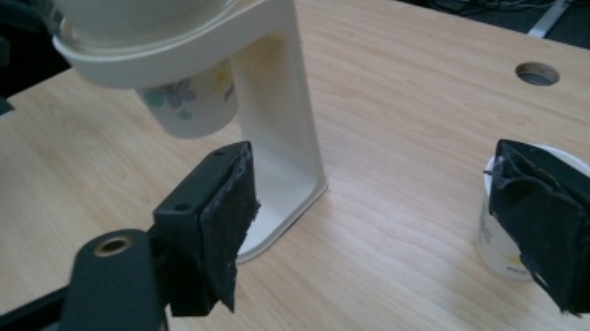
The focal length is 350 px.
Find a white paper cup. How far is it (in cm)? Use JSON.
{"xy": [190, 104], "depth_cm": 20.7}
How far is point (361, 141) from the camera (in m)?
0.368
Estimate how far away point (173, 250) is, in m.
0.066
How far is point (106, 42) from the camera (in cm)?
16.0
